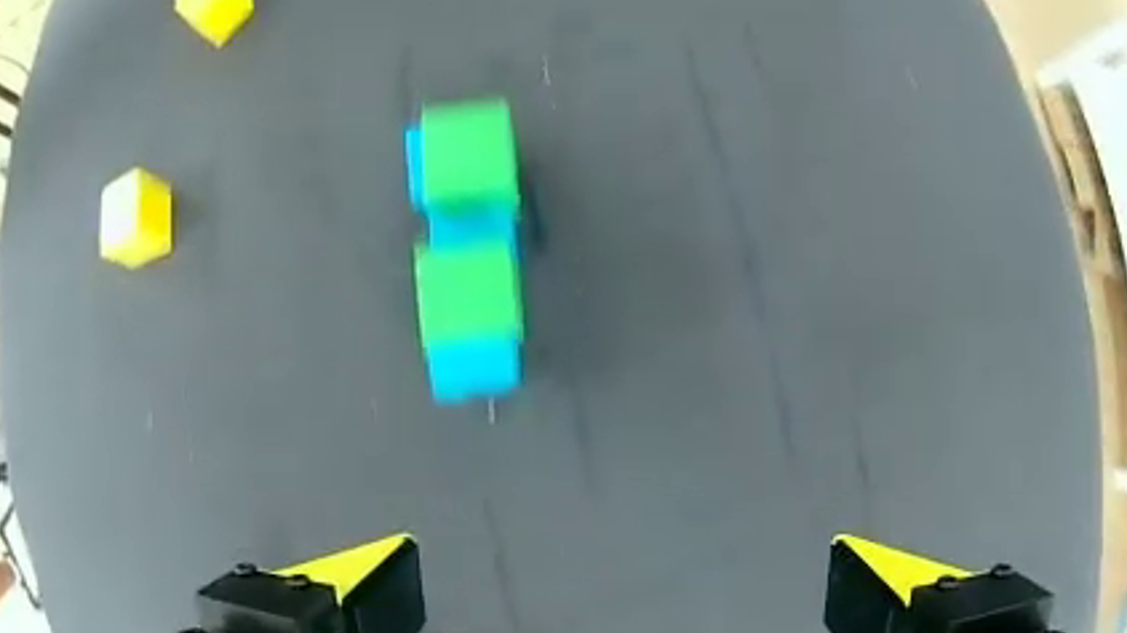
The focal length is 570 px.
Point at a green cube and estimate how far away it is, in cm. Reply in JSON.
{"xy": [463, 284], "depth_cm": 16.4}
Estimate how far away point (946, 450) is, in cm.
24.0
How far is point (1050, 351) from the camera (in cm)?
25.0
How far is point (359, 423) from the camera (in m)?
0.210
